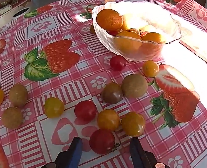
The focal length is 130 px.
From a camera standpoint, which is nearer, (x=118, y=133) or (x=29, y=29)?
(x=118, y=133)

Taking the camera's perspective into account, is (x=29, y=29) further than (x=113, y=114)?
Yes

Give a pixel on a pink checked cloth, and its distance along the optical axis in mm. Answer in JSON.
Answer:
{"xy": [52, 22], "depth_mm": 258}

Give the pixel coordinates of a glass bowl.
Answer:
(169, 22)

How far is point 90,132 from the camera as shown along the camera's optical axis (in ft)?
0.411

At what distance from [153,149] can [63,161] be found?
0.283 ft

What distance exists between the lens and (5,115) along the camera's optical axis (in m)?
0.116

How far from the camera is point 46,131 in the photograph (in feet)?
0.413

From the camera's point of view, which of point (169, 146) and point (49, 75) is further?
point (49, 75)

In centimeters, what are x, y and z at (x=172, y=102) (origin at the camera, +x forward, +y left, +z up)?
(14.3, -8.2, -2.0)

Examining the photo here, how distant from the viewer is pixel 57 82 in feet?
0.531

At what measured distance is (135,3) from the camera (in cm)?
19.8

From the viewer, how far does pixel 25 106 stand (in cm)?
14.4

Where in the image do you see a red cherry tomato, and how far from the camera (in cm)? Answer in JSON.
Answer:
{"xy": [101, 141], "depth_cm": 10.5}

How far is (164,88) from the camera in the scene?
15.4 centimetres

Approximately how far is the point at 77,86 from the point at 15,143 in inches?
3.96

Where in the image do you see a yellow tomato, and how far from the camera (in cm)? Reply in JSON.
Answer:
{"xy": [133, 124], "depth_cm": 11.4}

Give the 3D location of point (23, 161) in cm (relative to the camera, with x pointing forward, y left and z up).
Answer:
(10.6, 8.6, -7.7)

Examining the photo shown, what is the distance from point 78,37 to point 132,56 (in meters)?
0.109

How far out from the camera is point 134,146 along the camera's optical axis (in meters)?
0.093

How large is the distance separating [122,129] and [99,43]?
136mm
